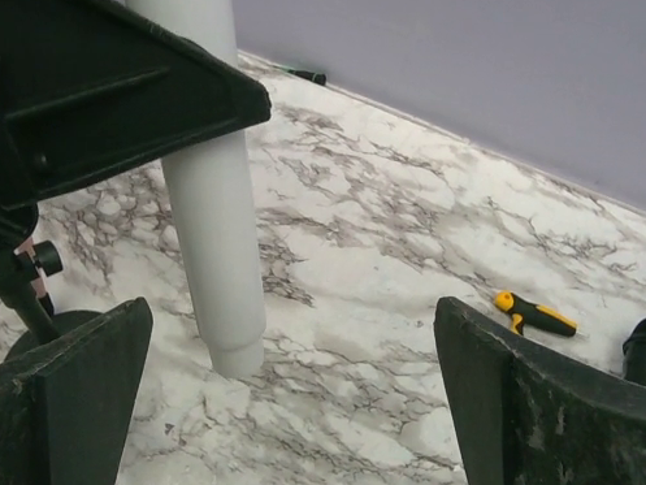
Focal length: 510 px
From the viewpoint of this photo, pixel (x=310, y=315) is 19.3 in away.
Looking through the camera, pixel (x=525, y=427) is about 3.4 in away.
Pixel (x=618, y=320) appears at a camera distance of 20.1 in.
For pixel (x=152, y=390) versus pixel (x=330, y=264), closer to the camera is pixel (x=152, y=390).
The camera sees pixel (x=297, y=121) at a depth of 26.9 in.
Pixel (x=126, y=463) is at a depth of 15.4 in.
